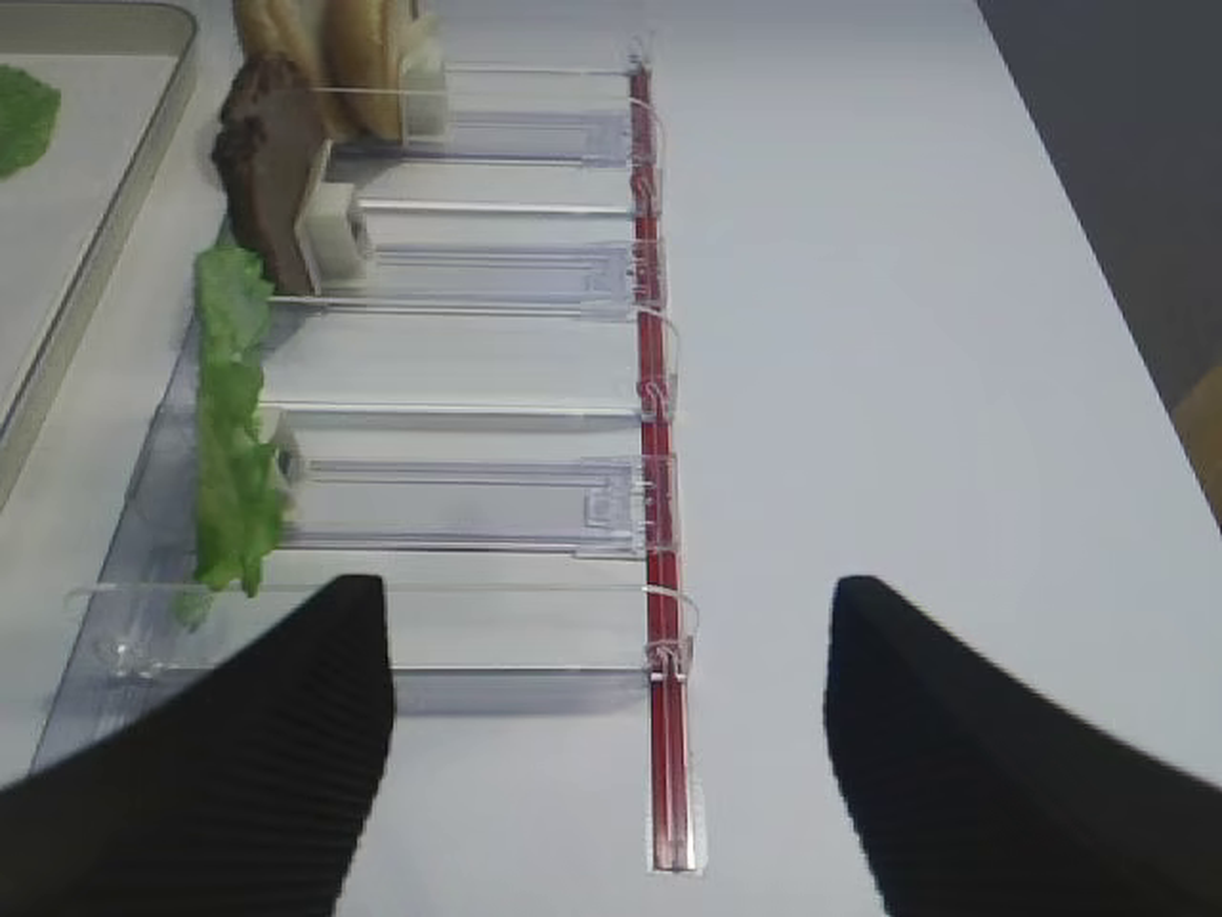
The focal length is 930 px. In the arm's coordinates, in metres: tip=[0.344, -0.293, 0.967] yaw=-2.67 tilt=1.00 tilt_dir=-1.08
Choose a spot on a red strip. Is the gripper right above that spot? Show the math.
Red strip: pixel (669, 705)
Spot straight below the gripper: (629, 878)
Gap right in the picture ≈ 0.013 m
Gap up in the picture ≈ 0.050 m
Picture right, in the arm's axes = (cos(yaw), sin(yaw)) = (cos(-2.67), sin(-2.67)) = (-0.891, -0.454)
Picture up, in the arm's axes = (-sin(yaw), cos(yaw)) = (0.454, -0.891)
Move = gap right × picture right + gap up × picture up = 0.013 × (-0.891, -0.454) + 0.050 × (0.454, -0.891) = (0.011, -0.050) m
Target = tip + move = (0.344, -0.293) + (0.011, -0.050) = (0.355, -0.343) m
Distance to move = √(0.011² + (-0.050)²) = 0.051 m
Lined up (within 0.02 m)? 0.051 ≥ 0.02, so no
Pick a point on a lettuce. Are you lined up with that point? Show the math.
Lettuce: pixel (239, 501)
Spot straight below the gripper: (629, 878)
Gap right in the picture ≈ -0.102 m
Gap up in the picture ≈ 0.079 m
Picture right, in the arm's axes = (cos(yaw), sin(yaw)) = (cos(-2.67), sin(-2.67)) = (-0.891, -0.454)
Picture up, in the arm's axes = (-sin(yaw), cos(yaw)) = (0.454, -0.891)
Move = gap right × picture right + gap up × picture up = -0.102 × (-0.891, -0.454) + 0.079 × (0.454, -0.891) = (0.127, -0.024) m
Target = tip + move = (0.344, -0.293) + (0.127, -0.024) = (0.471, -0.317) m
Distance to move = √(0.127² + (-0.024)²) = 0.129 m
Lined up (within 0.02 m)? 0.129 ≥ 0.02, so no
